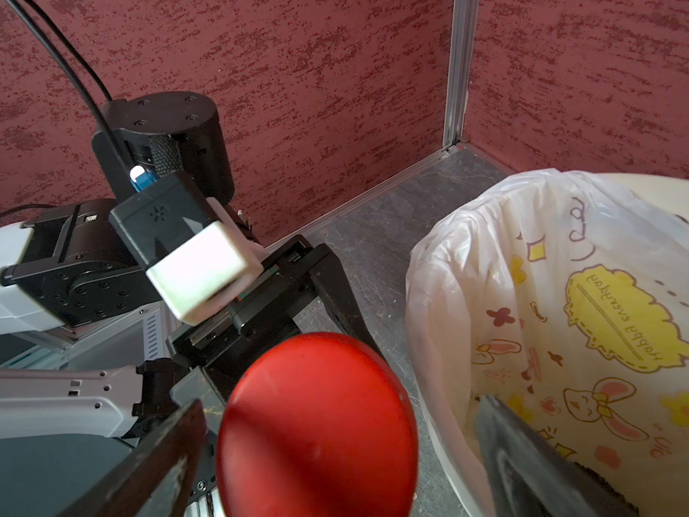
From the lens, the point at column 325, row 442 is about 8.9 cm away.
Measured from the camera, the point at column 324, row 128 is 59.8 cm away.
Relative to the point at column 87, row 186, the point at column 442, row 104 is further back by 24.6 cm.
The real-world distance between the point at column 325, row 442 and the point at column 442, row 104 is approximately 78.1 cm.
